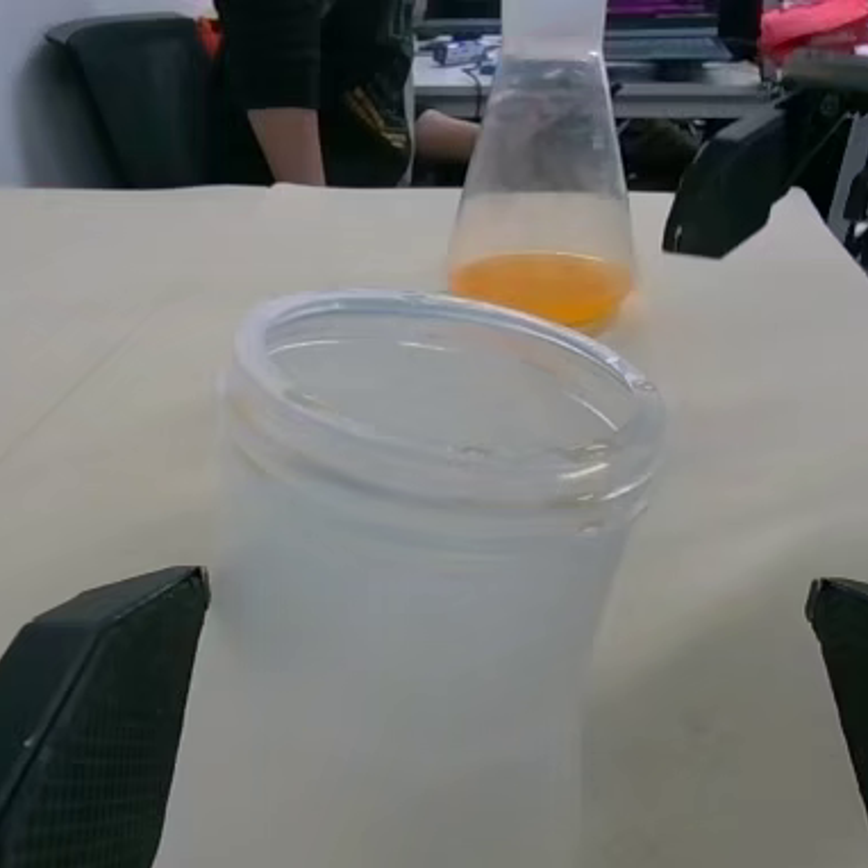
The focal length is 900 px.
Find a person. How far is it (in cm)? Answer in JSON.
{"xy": [307, 87], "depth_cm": 91.0}
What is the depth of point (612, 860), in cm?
18.8
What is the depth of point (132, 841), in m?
0.076
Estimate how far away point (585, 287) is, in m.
0.384
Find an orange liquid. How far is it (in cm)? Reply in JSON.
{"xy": [544, 276], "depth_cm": 38.0}
